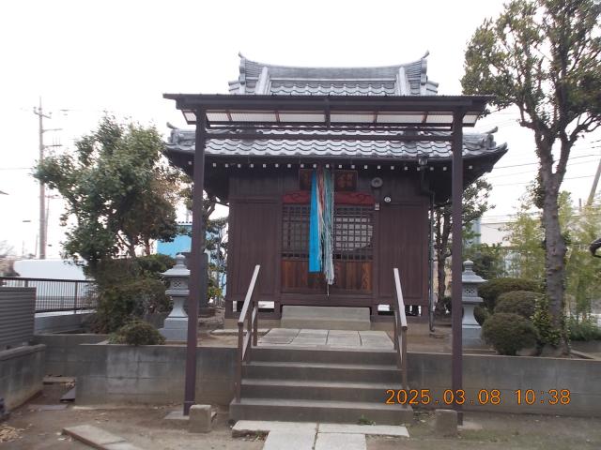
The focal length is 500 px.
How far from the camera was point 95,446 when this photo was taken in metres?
5.49

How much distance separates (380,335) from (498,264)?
9083 millimetres

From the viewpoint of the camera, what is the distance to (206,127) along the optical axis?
7.01m

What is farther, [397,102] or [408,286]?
[408,286]

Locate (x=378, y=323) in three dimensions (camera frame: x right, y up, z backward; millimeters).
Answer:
(1596, -2016, -10094)

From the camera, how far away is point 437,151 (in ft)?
32.5

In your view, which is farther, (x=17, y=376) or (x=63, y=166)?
(x=63, y=166)

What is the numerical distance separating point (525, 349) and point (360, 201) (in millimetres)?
4383

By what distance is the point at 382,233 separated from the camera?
34.1ft

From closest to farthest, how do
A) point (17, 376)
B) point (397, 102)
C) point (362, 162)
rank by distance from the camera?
1. point (397, 102)
2. point (17, 376)
3. point (362, 162)

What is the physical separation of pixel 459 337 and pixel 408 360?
982 millimetres

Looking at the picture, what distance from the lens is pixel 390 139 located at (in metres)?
6.71

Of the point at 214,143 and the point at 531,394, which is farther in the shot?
the point at 214,143

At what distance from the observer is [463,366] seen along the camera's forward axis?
684cm

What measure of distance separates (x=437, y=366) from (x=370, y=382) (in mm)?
1032

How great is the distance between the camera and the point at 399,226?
1041cm

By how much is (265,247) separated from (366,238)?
215 cm

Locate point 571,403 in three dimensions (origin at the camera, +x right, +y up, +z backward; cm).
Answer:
(367, -243, -673)

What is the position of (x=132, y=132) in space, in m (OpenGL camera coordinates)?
(-3.68, 2.03, -10.88)

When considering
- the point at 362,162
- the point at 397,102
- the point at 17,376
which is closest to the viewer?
the point at 397,102

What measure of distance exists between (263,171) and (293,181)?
68 cm

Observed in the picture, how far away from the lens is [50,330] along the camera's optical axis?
9953 millimetres

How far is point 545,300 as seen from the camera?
7766 millimetres
